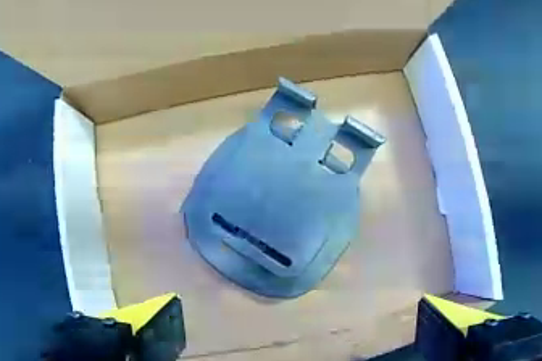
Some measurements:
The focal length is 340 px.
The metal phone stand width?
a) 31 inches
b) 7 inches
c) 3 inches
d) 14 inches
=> c
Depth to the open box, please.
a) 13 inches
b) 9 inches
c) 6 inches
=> c
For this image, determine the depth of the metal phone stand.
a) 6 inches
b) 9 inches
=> a
